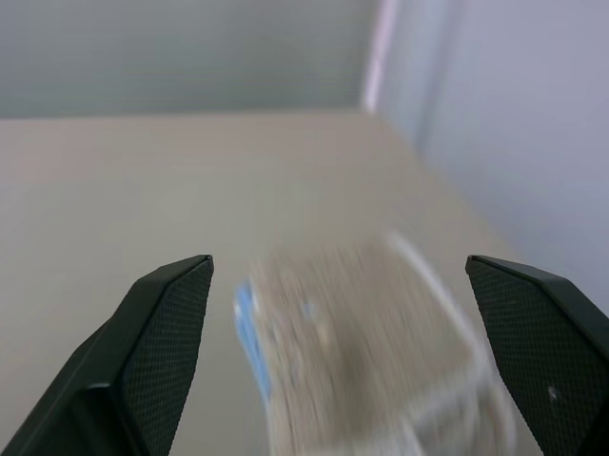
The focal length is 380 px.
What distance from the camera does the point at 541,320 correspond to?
7.2cm

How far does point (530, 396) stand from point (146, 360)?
74 mm

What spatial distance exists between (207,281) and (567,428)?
0.083m

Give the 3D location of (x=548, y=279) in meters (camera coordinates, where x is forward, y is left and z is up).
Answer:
(0.075, -0.050, -0.010)

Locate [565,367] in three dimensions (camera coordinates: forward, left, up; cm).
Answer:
(6.5, -4.7, -2.5)

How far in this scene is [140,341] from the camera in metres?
0.062

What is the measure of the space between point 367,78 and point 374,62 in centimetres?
3.8

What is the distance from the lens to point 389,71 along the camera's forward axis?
75.2 centimetres

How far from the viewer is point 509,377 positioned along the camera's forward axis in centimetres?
8.3

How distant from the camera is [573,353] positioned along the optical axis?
6.4cm

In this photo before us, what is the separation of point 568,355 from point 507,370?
2.1cm

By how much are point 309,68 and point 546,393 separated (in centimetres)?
82.4

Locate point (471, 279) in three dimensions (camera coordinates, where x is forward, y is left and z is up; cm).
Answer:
(10.1, -4.6, -1.4)

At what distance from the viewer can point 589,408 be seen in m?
0.063

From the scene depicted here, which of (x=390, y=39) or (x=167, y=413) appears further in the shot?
(x=390, y=39)

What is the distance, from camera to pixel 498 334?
0.088m

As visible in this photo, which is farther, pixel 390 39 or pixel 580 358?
pixel 390 39

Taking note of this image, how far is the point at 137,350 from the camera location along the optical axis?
61 millimetres

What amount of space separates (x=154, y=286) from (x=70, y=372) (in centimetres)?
2.1

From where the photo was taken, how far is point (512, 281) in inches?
3.22

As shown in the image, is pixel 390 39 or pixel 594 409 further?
pixel 390 39
